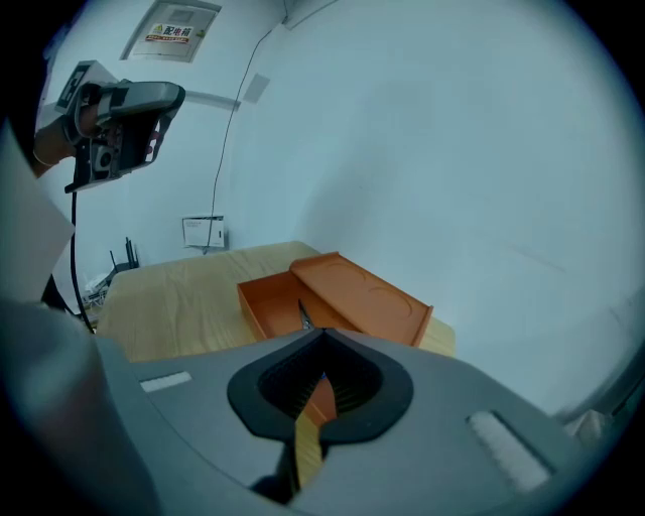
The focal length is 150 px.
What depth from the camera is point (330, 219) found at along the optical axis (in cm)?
47.9

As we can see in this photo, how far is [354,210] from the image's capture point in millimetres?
415

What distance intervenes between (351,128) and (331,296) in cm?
46.4

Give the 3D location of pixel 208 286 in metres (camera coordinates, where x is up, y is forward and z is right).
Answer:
(-0.069, 0.279, -0.245)

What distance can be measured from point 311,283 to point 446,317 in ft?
1.063

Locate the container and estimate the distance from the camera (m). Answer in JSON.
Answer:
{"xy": [353, 303], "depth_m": 0.235}

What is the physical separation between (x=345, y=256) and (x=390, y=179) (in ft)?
0.808

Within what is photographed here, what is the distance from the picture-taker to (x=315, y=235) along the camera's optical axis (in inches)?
20.98

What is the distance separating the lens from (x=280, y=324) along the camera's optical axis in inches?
9.15

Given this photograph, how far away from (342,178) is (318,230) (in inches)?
7.25

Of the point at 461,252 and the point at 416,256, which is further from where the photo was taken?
the point at 416,256

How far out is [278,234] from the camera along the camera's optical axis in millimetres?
687

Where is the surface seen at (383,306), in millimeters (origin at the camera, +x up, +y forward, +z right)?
(-87, 236, 101)

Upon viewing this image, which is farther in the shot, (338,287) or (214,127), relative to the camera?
(214,127)

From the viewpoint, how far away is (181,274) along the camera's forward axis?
286mm

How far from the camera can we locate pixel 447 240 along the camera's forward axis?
0.271 meters

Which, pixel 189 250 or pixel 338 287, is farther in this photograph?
pixel 189 250

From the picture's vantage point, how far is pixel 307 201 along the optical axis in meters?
0.533
